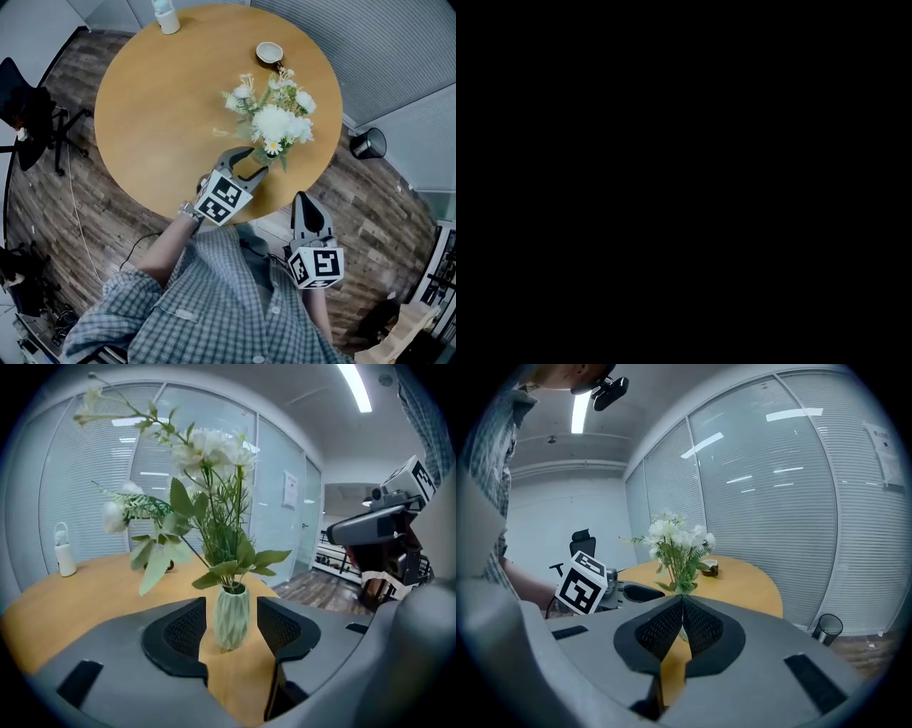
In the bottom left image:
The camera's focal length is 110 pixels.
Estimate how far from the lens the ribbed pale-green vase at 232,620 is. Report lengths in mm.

118 mm.

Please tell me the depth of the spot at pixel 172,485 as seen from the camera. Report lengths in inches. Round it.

4 in.

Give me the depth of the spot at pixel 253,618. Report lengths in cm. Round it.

21 cm.

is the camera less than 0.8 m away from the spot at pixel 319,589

No.

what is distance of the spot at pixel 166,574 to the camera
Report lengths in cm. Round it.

37 cm.

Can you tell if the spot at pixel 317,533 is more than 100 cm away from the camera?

Yes.

